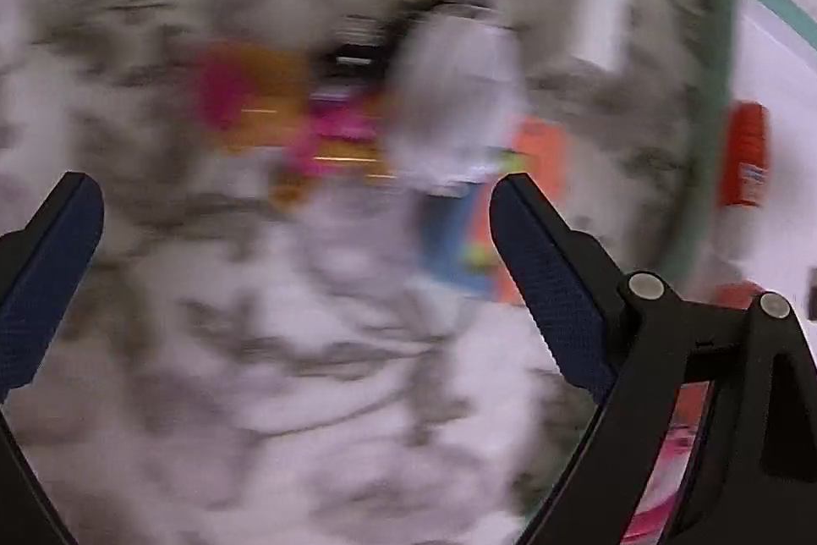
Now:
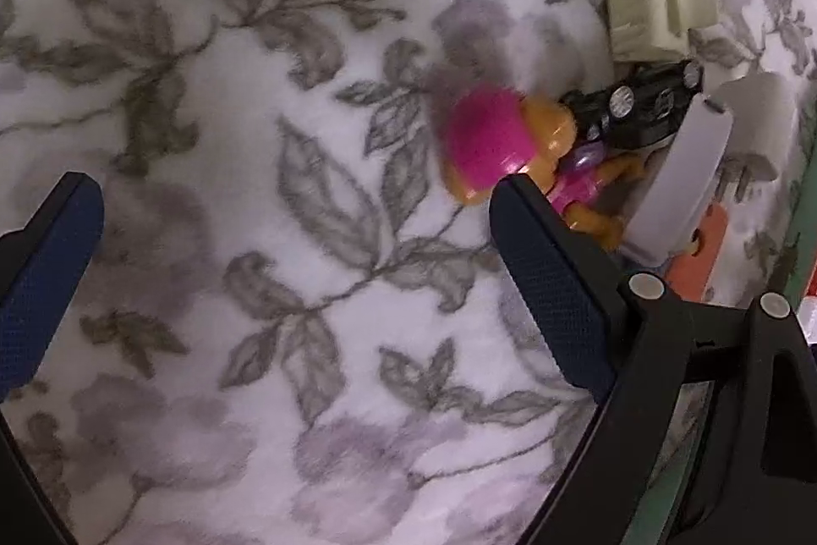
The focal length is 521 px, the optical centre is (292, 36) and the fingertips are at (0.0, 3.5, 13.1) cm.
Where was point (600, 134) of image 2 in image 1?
[343, 69]
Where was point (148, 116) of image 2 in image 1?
out of view
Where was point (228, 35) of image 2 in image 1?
[36, 51]
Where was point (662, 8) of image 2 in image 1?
out of view
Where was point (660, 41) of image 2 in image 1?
out of view
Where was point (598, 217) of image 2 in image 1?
[365, 150]
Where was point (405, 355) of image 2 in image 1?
[205, 305]
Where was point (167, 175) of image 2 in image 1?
out of view
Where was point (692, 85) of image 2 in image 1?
[475, 6]
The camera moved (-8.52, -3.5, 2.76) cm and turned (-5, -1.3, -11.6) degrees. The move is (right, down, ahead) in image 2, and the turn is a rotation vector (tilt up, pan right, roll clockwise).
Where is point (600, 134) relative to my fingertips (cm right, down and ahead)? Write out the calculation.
In image 1: (343, 69)
Lens distortion: too large to triangulate
Estimated depth ≈ 15.8 cm
Right of the camera ≈ 10.8 cm
Down from the camera ≈ 3.4 cm
Offset = (right, down, depth) − fingertips = (10.8, 3.4, 15.8) − (0.0, 3.5, 13.1) = (10.8, -0.1, 2.7) cm
Would closing now pinch that exact spot? no
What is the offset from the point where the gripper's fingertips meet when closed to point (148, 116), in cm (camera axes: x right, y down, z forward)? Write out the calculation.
In image 1: out of view, so can't triangulate
Estimated depth ≈ 17.7 cm
Right of the camera ≈ -5.1 cm
Down from the camera ≈ 2.8 cm
Offset = (right, down, depth) − fingertips = (-5.1, 2.8, 17.7) − (0.0, 3.5, 13.1) = (-5.1, -0.7, 4.6) cm
Would closing now pinch that exact spot? no
